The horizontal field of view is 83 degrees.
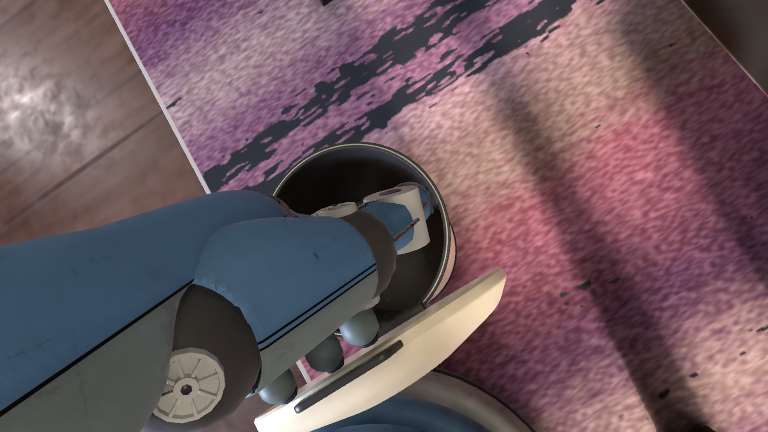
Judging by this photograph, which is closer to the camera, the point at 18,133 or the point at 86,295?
the point at 86,295

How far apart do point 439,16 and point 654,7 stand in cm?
41.8

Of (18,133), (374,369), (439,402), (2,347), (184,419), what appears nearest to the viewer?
(2,347)

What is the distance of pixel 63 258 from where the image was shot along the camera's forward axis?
88 mm

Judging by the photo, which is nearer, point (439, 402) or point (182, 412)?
point (182, 412)

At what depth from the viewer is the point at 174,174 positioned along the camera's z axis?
100.6cm

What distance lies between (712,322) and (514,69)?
1.932 ft

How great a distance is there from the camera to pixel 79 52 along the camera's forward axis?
3.609 feet

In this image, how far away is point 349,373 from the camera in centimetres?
25.5

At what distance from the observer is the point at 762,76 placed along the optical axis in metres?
0.14

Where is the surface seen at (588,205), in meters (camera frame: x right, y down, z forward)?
(0.388, -0.020, 0.827)

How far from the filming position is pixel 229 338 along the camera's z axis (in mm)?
107

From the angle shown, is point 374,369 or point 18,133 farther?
point 18,133

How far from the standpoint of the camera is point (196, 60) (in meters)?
1.03

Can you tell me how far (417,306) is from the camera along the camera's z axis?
1.665ft

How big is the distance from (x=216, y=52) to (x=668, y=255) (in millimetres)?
1042

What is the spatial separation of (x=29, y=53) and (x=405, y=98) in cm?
100.1

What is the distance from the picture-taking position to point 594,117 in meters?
0.84

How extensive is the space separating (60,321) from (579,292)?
2.806 feet

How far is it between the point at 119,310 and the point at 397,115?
86.8 centimetres

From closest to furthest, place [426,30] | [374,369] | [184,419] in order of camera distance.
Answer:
[184,419]
[374,369]
[426,30]

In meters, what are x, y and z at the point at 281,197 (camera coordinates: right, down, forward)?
(-0.139, -0.025, 0.590)

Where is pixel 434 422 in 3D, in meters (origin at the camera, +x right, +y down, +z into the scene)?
(0.074, 0.302, 0.637)
